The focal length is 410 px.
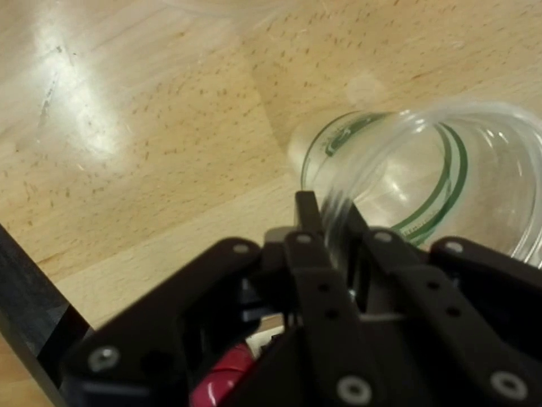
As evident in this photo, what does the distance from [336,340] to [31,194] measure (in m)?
0.26

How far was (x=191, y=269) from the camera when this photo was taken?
11.3 cm

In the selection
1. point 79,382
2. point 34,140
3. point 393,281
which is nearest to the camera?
point 79,382

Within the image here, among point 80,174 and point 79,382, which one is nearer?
point 79,382

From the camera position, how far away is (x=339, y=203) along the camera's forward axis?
0.16 m

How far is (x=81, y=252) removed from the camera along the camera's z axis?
29.3cm

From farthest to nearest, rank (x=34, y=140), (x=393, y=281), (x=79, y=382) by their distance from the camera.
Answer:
(x=34, y=140), (x=393, y=281), (x=79, y=382)

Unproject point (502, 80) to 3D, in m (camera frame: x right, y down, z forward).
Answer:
(0.135, -0.072, 0.243)

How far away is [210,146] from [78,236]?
11.8cm

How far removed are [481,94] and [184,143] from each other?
18.1 centimetres

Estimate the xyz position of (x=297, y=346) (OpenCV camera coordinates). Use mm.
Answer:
(6, 31, 89)

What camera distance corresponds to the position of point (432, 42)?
0.764ft

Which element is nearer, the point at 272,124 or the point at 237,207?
the point at 272,124

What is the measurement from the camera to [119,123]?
0.25 meters

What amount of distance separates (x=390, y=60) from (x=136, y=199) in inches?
7.13

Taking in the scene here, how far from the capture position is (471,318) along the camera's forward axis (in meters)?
0.09

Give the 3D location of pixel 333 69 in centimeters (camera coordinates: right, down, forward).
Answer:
(3.6, -7.8, 23.9)

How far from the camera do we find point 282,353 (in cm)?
8.7

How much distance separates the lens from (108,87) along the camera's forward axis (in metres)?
0.24

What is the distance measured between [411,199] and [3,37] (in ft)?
0.89

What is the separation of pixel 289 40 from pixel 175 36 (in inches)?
2.53

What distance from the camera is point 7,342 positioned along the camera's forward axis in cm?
53.7

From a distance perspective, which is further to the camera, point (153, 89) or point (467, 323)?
point (153, 89)
